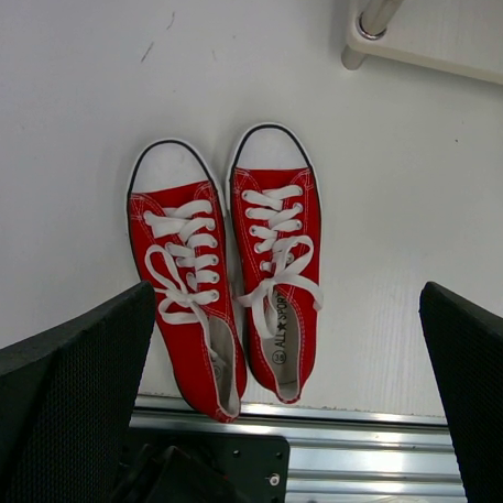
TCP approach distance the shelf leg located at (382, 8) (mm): 294
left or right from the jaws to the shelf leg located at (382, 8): right
